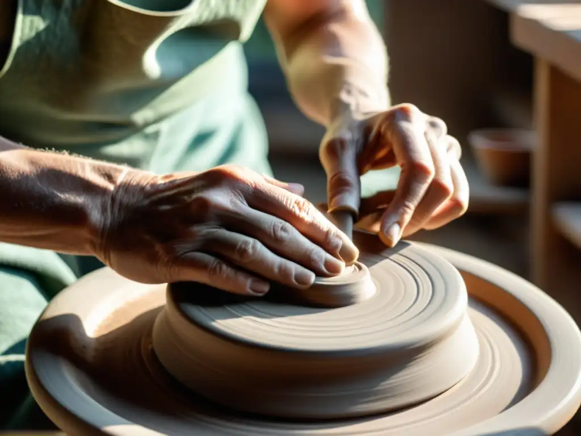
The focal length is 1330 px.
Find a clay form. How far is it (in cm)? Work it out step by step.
Pixel: (324, 344)
Opposite edges: (160, 360), (474, 330)
Span in the image = √((474 - 160)² + (360 - 330)²) = 315 px
Actual span ≈ 22.0 cm
Depth = focal length × actual span / span in the image = 1330 × 22.0 / 315 = 92.9 cm
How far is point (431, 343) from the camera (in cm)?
93.1
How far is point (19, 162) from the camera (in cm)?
99.1
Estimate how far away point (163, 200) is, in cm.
96.2
